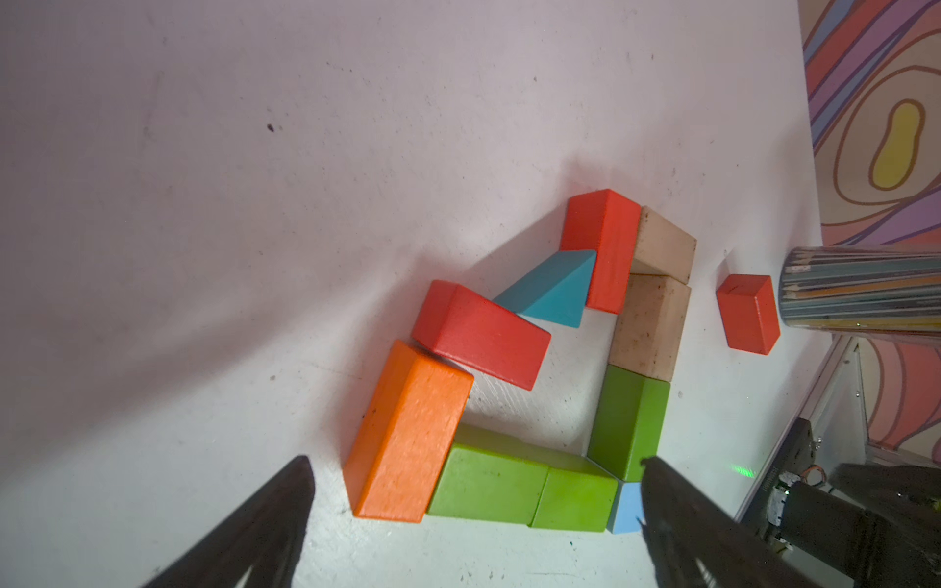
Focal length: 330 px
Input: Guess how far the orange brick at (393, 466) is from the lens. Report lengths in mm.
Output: 127mm
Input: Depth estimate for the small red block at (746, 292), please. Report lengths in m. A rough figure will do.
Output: 0.27m
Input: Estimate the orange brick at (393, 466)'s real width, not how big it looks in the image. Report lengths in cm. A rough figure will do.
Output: 4cm
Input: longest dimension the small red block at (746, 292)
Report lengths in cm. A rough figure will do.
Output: 7cm
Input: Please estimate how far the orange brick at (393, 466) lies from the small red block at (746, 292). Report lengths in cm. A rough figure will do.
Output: 30cm
